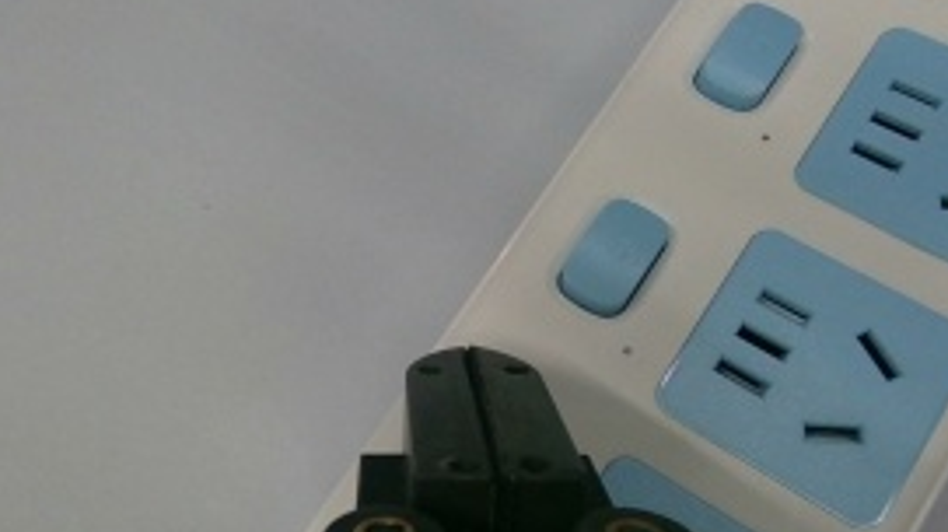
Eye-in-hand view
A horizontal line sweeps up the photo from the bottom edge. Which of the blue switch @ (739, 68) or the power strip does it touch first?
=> the power strip
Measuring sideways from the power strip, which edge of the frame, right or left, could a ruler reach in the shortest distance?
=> right
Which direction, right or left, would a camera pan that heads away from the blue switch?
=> left
